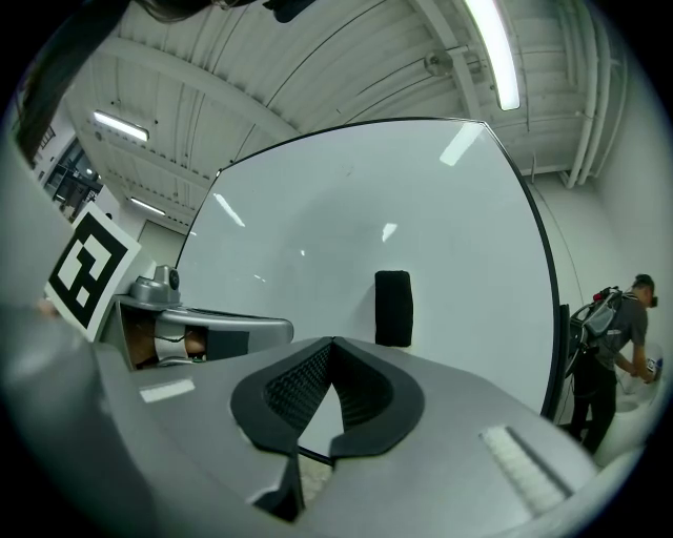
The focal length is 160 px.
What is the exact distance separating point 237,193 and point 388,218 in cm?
49.7

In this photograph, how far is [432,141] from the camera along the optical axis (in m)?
0.294

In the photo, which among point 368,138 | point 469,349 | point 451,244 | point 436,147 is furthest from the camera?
point 368,138

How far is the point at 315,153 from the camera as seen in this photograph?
39.3 cm

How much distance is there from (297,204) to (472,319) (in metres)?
0.407

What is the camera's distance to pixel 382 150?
12.91 inches

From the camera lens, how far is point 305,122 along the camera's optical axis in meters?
1.220

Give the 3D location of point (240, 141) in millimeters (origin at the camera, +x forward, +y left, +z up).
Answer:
(1413, 1148, 1480)

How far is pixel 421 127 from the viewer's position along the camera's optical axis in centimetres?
31.6

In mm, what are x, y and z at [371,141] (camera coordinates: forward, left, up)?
(348, -90, 327)

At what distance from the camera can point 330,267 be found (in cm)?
28.3

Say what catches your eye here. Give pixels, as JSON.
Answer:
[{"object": "eraser", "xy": [394, 308]}]

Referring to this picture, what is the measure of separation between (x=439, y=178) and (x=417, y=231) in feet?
0.454

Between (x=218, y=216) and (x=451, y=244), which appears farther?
(x=218, y=216)

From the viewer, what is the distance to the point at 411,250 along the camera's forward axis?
0.247m

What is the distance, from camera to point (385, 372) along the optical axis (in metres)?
0.066

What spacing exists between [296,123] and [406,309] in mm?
1869

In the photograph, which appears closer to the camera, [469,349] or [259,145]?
[469,349]
